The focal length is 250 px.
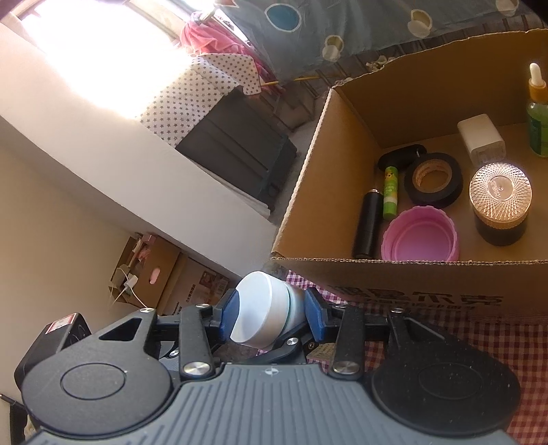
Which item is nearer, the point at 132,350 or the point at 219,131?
the point at 132,350

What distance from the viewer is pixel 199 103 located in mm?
922

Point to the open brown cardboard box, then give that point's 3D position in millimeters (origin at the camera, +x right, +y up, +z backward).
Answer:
[308, 191], at (29, 34, -203)

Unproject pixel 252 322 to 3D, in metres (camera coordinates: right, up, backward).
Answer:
(-0.011, -0.049, -0.133)

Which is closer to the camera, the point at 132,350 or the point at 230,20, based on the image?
the point at 132,350

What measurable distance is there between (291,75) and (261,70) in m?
0.212

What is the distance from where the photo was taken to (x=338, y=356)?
0.062m

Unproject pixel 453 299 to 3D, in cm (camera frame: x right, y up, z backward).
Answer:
(11.5, -4.2, -12.8)

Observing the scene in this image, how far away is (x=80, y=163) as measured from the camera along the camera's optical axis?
0.602 metres

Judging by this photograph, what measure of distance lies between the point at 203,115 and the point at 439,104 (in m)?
0.932

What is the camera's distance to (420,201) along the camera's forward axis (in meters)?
0.213

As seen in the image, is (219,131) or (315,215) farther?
(219,131)

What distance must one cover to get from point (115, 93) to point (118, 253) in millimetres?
962

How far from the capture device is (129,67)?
1.208m

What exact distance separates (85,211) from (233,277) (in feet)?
2.767

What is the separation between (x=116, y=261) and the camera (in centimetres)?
116.7

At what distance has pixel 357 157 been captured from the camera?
0.258 metres

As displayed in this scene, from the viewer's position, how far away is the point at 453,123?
8.18 inches
